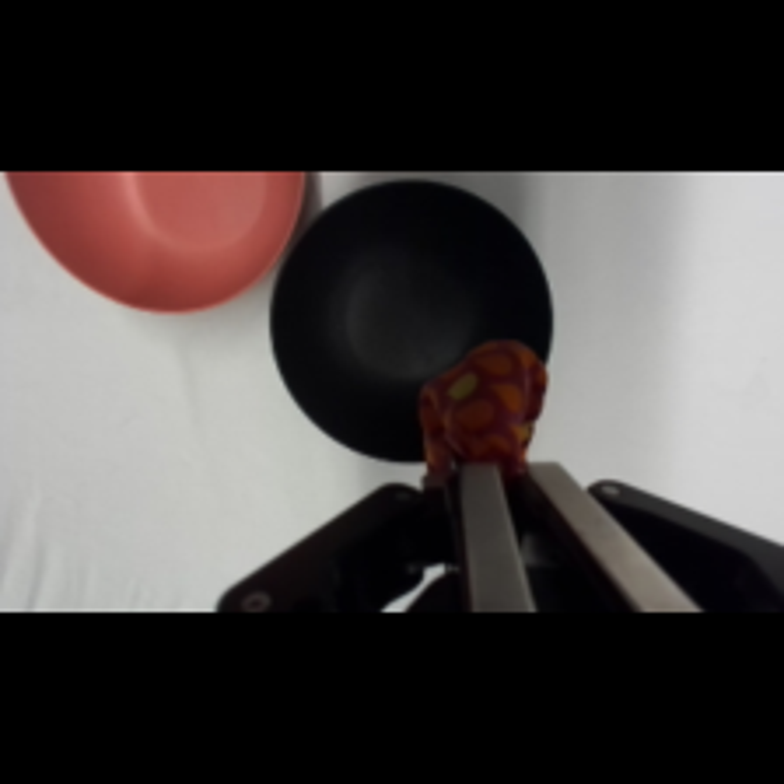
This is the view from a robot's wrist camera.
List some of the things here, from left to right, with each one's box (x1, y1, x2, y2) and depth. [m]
1. red bowl: [7, 172, 304, 312], 0.303 m
2. black bowl: [273, 182, 553, 462], 0.310 m

